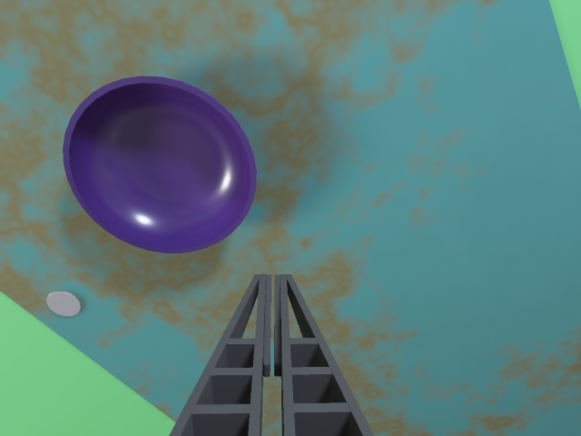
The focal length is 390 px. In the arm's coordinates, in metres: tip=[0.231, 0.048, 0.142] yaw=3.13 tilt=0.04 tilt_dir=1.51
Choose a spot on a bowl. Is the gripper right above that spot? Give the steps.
Bowl: at (160, 164)
Where the gripper would land: (274, 137)
Offset right in the image: about -0.065 m
Offset up in the image: about -0.016 m
Image right, in the arm's axes = (cos(yaw), sin(yaw)) = (cos(3.13), sin(3.13)) = (-1.000, 0.012)
Image up, in the arm's axes = (-sin(yaw), cos(yaw)) = (-0.012, -1.000)
Move = offset right * image right + offset up * image up = -0.065 * (-1.000, 0.012) + (-0.016) * (-0.012, -1.000) = (0.065, 0.015) m
Goal = tip + move = (0.231, 0.048) + (0.065, 0.015) = (0.296, 0.063) m
Length of the move = sqrt(0.065^2 + 0.015^2) = 0.067 m
Lined up (within 0.02 m)? 0.067 >= 0.02, so no
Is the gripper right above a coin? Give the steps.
Coin: at (64, 302)
Where the gripper would land: (274, 137)
Offset right in the image: about -0.146 m
Offset up in the image: about -0.120 m
Image right, in the arm's axes = (cos(yaw), sin(yaw)) = (cos(3.13), sin(3.13)) = (-1.000, 0.012)
Image up, in the arm's axes = (-sin(yaw), cos(yaw)) = (-0.012, -1.000)
Move = offset right * image right + offset up * image up = -0.146 * (-1.000, 0.012) + (-0.120) * (-0.012, -1.000) = (0.147, 0.118) m
Goal = tip + move = (0.231, 0.048) + (0.147, 0.118) = (0.378, 0.166) m
Length of the move = sqrt(0.147^2 + 0.118^2) = 0.189 m
Lined up (within 0.02 m)? 0.189 >= 0.02, so no
